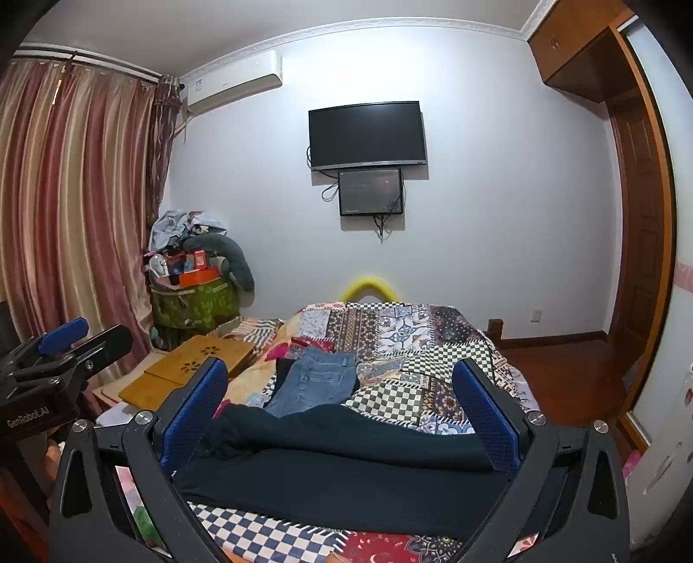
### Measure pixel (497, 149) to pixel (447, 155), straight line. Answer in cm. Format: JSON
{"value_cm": 36.3}

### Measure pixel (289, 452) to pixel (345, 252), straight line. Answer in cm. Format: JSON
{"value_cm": 145.8}

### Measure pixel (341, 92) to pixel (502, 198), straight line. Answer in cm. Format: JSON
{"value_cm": 127.2}

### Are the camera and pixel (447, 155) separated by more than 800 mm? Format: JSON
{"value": true}

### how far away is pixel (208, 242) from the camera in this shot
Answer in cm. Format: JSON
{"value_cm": 166.5}

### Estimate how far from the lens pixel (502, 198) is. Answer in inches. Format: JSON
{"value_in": 56.2}

